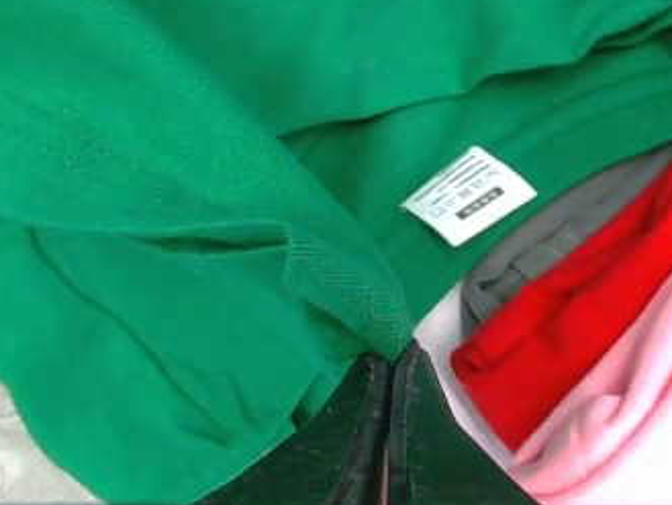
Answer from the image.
- What's the spatial distance between the point at (313, 84) and the point at (201, 387)? In cm, please. A rough figure will do. Write numbers in words.
- Nine centimetres.
- Estimate depth: the point at (144, 483). In cm, please. A rough figure will do. Write numbers in words.
- Twenty-five centimetres.
- Estimate depth: the point at (313, 84). In cm, please. A rough figure will do. Write numbers in words.
- Twenty-four centimetres.
- Estimate depth: the point at (201, 387). In cm, please. A rough figure will do. Write numbers in words.
- Twenty-three centimetres.
